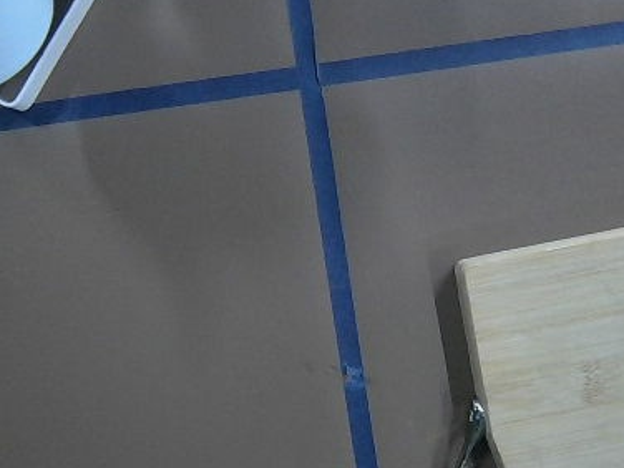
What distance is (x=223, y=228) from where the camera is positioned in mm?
339

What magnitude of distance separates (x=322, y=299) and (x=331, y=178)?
0.053 m

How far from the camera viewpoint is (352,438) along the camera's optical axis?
340 millimetres

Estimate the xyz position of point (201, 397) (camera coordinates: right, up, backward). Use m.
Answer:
(-0.049, -0.072, -0.339)

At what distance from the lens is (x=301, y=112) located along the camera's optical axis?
13.34 inches

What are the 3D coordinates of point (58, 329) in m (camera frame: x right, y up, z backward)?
(-0.109, -0.041, -0.338)

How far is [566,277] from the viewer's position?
326mm

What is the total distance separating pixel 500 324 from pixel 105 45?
8.08 inches

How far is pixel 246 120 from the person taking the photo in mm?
339

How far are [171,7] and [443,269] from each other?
162 mm

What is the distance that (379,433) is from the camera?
13.40 inches

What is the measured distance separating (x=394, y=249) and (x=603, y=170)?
0.327ft

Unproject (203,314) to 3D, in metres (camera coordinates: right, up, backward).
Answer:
(-0.047, -0.035, -0.339)

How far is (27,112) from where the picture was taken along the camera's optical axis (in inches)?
13.31

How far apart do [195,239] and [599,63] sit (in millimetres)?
194

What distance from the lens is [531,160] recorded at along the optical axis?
1.113 feet

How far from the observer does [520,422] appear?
1.070 ft

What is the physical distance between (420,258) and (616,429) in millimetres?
114
